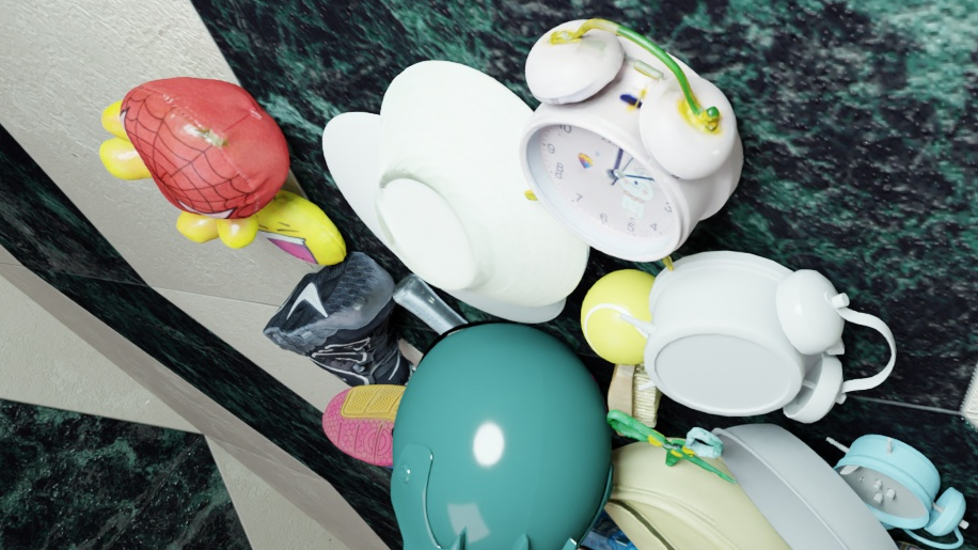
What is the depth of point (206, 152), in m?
0.760
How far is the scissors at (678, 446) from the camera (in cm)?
76.9
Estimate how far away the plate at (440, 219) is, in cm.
77.6
